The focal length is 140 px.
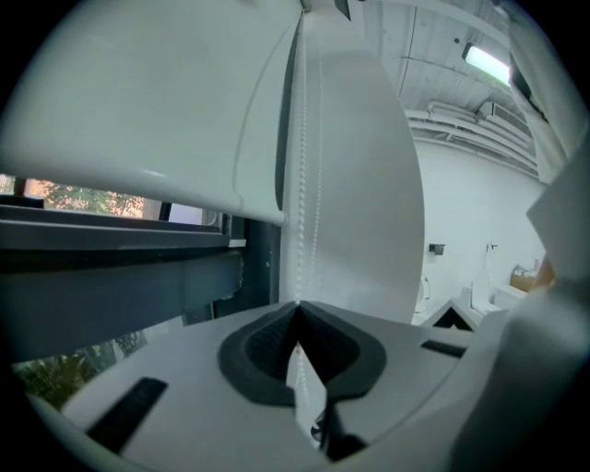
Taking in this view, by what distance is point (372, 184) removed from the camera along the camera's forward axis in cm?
19.2

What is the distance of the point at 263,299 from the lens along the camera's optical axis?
0.206m

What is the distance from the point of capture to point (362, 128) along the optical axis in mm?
194

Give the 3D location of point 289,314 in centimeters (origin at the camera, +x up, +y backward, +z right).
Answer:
(-6.0, -9.5, -0.4)

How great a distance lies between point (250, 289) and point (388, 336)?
0.205m

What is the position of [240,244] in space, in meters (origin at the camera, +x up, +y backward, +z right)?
(-0.014, -0.191, -0.079)

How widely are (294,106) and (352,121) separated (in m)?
0.133

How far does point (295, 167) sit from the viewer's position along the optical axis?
0.234 m

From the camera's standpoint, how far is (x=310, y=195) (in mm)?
224

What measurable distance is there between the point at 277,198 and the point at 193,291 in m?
0.177

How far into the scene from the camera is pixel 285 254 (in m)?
0.234

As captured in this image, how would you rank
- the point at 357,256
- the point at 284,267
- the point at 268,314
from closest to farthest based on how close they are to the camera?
the point at 268,314
the point at 357,256
the point at 284,267

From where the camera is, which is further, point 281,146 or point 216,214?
point 281,146

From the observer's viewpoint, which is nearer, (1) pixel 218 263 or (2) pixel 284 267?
(1) pixel 218 263

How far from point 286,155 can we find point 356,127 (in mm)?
137

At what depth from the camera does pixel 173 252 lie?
107 mm

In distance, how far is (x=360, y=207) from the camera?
19.8 cm

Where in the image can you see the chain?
(301, 183)
